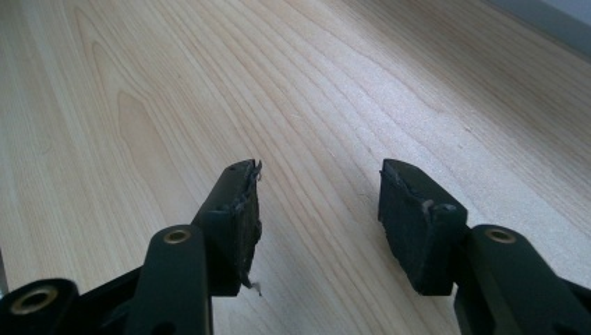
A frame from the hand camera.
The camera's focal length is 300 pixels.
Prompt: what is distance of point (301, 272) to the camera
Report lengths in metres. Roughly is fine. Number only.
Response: 0.13

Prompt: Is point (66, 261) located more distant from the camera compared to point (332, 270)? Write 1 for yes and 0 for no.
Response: 1

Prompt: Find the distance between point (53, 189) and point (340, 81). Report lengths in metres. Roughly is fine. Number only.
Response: 0.20

